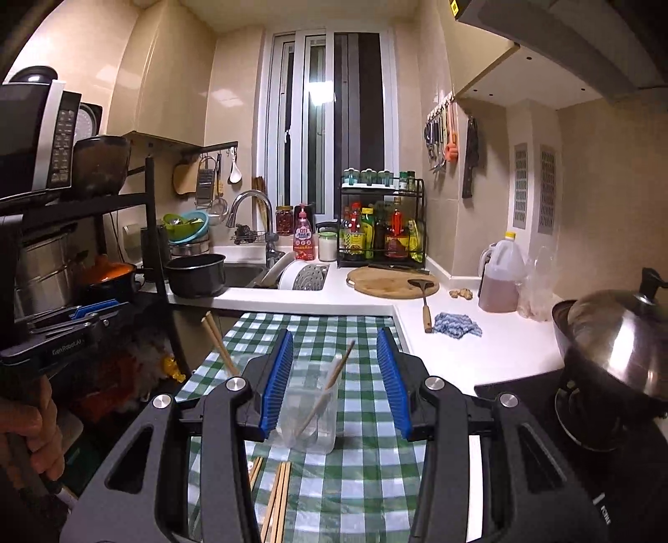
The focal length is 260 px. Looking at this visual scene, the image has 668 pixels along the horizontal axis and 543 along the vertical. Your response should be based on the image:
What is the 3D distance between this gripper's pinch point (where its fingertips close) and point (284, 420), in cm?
27.4

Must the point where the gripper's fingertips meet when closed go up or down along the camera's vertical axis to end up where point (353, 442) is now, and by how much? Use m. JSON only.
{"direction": "down", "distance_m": 0.242}

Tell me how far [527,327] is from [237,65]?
6.044ft

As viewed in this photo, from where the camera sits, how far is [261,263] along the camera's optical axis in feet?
4.229

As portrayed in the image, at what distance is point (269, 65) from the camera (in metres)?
1.149

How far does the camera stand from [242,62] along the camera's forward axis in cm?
104.8

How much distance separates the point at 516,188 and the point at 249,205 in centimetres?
125.6

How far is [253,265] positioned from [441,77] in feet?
4.069

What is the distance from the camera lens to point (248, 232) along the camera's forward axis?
1.159 m

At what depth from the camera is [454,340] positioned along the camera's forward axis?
556 mm

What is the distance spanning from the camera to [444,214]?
91.3 cm

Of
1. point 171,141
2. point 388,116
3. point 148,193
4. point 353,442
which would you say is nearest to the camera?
point 353,442

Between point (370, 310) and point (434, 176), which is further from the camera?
point (434, 176)

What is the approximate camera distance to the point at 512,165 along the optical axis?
2.274 feet

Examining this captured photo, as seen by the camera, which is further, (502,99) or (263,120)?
(263,120)

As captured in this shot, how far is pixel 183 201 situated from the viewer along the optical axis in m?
1.311

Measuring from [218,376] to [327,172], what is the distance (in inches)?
45.31

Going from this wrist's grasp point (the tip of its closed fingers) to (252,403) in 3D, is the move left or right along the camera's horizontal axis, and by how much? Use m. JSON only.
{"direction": "left", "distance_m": 0.026}

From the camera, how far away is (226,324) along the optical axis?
84.0cm

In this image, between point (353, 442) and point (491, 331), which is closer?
point (353, 442)

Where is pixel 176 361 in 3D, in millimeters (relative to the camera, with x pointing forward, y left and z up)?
(869, 650, -366)

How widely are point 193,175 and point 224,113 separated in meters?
0.399

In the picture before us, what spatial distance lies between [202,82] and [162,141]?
438mm

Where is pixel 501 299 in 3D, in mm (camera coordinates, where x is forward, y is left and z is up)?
(670, -519, -81)

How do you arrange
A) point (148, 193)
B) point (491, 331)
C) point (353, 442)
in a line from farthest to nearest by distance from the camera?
point (148, 193) → point (491, 331) → point (353, 442)

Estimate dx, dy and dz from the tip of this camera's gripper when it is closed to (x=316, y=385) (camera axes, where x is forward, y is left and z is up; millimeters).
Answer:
(184, 24, -111)

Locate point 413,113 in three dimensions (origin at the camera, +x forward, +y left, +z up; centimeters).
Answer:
(111.0, -42.0, 83.5)
